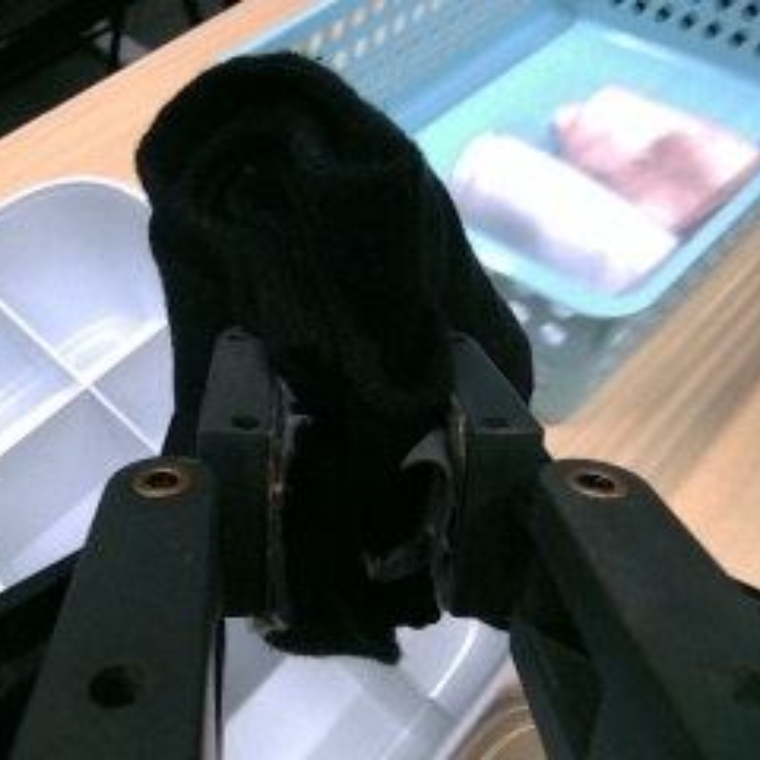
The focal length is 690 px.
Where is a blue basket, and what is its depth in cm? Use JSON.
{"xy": [470, 68], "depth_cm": 41.9}
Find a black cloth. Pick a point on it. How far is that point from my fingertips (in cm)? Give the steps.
Where the fingertips would meet: pixel (352, 425), depth ≈ 11.4 cm
Black cloth: pixel (311, 245), depth ≈ 9.0 cm
Ahead = object depth − fingertip depth = 9.0 − 11.4 = -2.4 cm
Right of the fingertips ≈ -0.7 cm
Down from the fingertips ≈ -2.5 cm
Total distance = √(ahead² + right² + down²) = √((-2.4)² + (-0.7)² + (-2.5)²) = 3.5 cm
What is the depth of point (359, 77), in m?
0.37
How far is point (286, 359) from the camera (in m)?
0.09
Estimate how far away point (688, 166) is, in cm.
30.6
